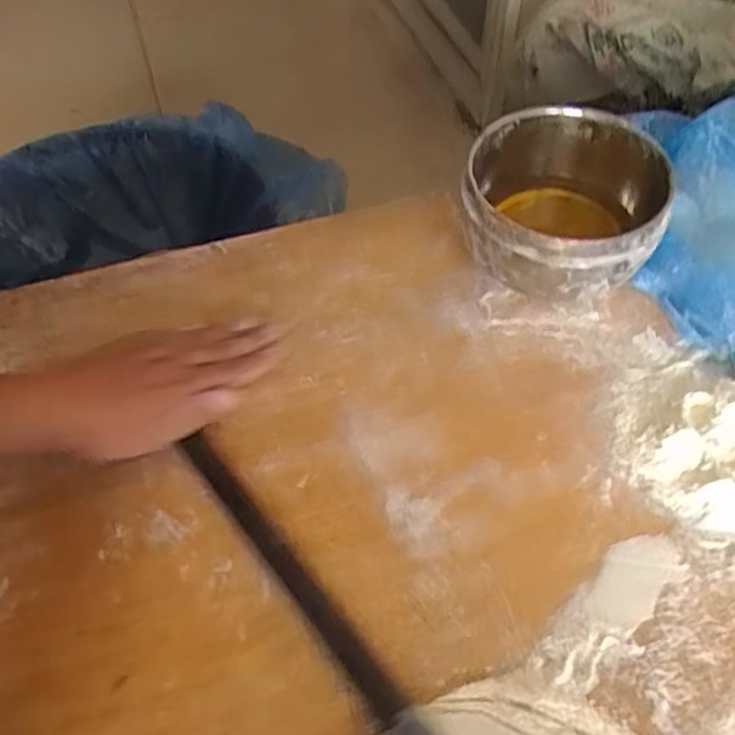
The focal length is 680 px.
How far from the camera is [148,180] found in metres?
0.95

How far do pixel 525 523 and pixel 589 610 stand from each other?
0.07 m

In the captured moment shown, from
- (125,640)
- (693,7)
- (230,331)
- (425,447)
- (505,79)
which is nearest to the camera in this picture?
(125,640)

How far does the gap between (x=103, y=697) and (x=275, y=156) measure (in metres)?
0.67

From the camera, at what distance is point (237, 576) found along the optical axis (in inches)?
17.57

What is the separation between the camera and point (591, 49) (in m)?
0.81

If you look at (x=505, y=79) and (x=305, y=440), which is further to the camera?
(x=505, y=79)

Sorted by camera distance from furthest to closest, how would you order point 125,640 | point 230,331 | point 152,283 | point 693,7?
1. point 693,7
2. point 152,283
3. point 230,331
4. point 125,640

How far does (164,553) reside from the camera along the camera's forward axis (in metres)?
0.46

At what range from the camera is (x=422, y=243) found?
0.60 m

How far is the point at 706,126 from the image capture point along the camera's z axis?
589 millimetres

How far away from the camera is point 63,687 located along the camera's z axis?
41.1cm

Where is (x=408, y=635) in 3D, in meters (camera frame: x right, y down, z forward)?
(0.025, 0.165, 0.420)

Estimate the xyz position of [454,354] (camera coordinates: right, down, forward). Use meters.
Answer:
(0.069, -0.011, 0.540)

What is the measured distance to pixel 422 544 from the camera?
45.1cm

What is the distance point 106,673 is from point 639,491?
0.36 m

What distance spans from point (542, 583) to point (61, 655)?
30.4 cm

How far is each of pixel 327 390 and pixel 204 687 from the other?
0.22 metres

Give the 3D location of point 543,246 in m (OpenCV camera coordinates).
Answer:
(0.124, -0.086, 0.480)

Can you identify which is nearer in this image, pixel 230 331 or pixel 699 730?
pixel 699 730

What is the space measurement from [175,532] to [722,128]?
0.56 metres

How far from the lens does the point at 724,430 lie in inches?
18.99

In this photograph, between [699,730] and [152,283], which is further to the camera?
[152,283]
